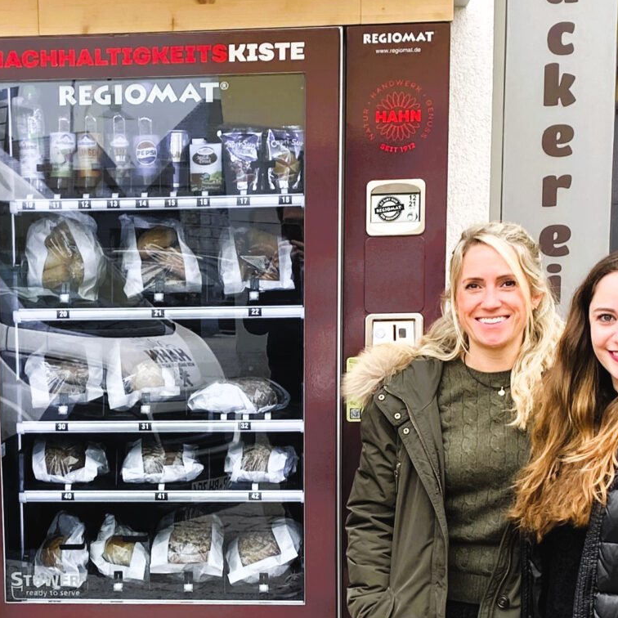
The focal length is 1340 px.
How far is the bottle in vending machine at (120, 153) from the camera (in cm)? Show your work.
Opposite edges: (117, 112), (123, 195)
Real size ≈ 22.2 cm
Size in the image = √((123 − 117)² + (195 − 112)²) = 83 px
Depth = focal length × real size / size in the image = 1340 × 22.2 / 83 = 358.4 cm
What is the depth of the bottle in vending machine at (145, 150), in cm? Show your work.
Opposite edges: (146, 117), (146, 192)
Real size ≈ 20.1 cm
Size in the image = 192 − 117 = 75 px
Depth = focal length × real size / size in the image = 1340 × 20.1 / 75 = 359.1 cm
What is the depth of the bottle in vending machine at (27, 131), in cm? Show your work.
Opposite edges: (24, 88), (37, 187)
Real size ≈ 26.2 cm
Size in the image = √((37 − 24)² + (187 − 88)²) = 100 px
Depth = focal length × real size / size in the image = 1340 × 26.2 / 100 = 351.1 cm
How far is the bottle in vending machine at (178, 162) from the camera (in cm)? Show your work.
Opposite edges: (176, 129), (179, 194)
Real size ≈ 17.4 cm
Size in the image = √((179 − 176)² + (194 − 129)²) = 65 px
Depth = focal length × real size / size in the image = 1340 × 17.4 / 65 = 358.7 cm
